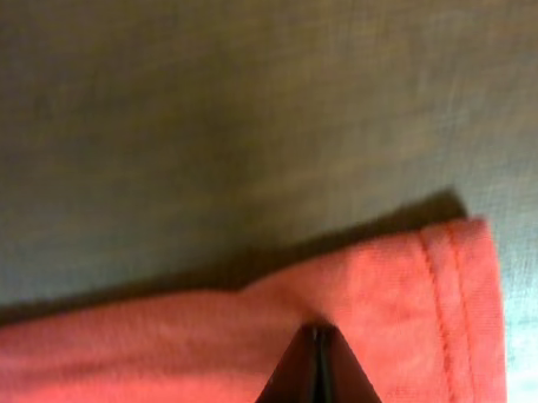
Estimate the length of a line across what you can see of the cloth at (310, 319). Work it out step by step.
Real size ≈ 11.6 cm
Endpoints: (46, 319), (502, 319)
Size in pixels = 502 - 46 = 456 px
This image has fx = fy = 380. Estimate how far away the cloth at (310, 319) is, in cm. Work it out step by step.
Distance from the camera = focal length · real size / size in pixels = 380 · 11.6 / 456 = 9.7 cm
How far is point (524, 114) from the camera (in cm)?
8.7
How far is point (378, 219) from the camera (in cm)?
9.3
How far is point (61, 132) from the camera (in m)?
0.09
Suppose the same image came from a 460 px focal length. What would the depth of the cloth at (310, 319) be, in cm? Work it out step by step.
Distance from the camera = focal length · real size / size in pixels = 460 · 11.6 / 456 = 11.7 cm
